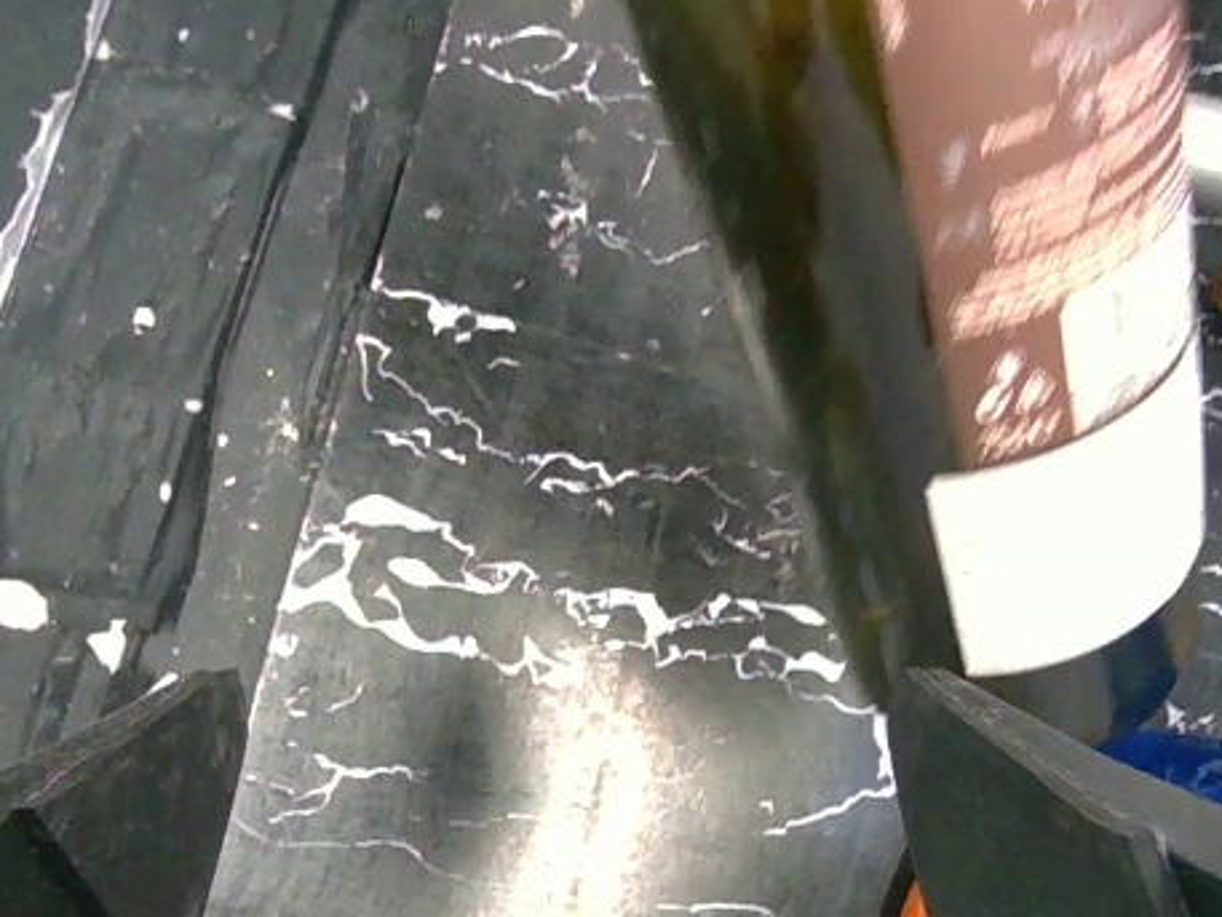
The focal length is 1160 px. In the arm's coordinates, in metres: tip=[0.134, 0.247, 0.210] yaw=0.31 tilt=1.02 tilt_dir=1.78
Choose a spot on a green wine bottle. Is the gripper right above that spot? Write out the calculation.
Green wine bottle: at (913, 44)
Where the gripper would land: (455, 698)
Gap right in the image: about 0.038 m
Gap up in the image: about 0.076 m
Image right, in the arm's axes = (cos(yaw), sin(yaw)) = (cos(0.31), sin(0.31)) = (0.952, 0.305)
Image up, in the arm's axes = (-sin(yaw), cos(yaw)) = (-0.305, 0.952)
Move = gap right * image right + gap up * image up = 0.038 * (0.952, 0.305) + 0.076 * (-0.305, 0.952) = (0.013, 0.084) m
Goal = tip + move = (0.134, 0.247) + (0.013, 0.084) = (0.147, 0.331) m
Distance to move = sqrt(0.013^2 + 0.084^2) = 0.085 m
Lined up (within 0.02 m)? 0.085 >= 0.02, so no
